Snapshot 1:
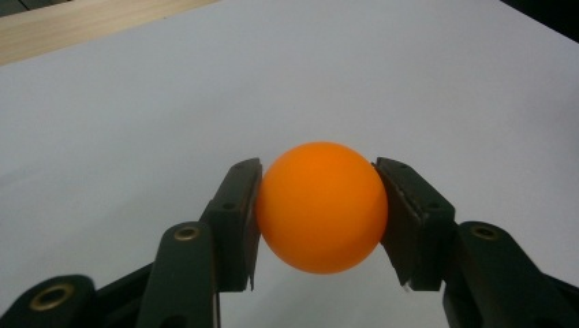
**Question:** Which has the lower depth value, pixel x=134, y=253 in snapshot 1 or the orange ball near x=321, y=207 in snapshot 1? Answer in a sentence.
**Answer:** I'd say the orange ball near x=321, y=207 in snapshot 1.

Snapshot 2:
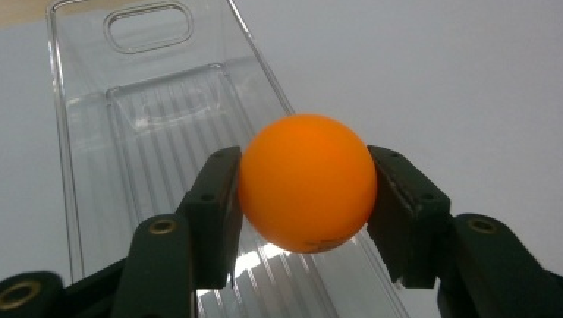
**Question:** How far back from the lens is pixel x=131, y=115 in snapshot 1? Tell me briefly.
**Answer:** Somewhere near 9 in.

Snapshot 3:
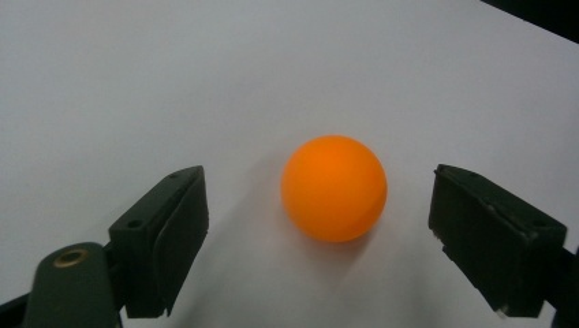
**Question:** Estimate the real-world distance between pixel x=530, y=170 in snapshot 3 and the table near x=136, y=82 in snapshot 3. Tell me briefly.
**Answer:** Estimated: 8 in.

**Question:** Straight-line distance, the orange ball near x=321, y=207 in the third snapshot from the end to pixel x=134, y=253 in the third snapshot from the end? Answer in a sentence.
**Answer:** They're about 6 in apart.

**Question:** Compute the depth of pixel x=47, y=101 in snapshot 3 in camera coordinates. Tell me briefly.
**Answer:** 6 in or so.

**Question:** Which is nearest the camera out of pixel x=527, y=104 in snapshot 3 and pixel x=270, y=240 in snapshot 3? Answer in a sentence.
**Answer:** It looks like pixel x=270, y=240 in snapshot 3 is nearer.

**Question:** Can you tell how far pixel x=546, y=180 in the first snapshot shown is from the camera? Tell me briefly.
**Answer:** Depth: 10 in.

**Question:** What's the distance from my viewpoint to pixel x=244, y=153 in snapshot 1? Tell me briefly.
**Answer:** About 9 in from the camera.

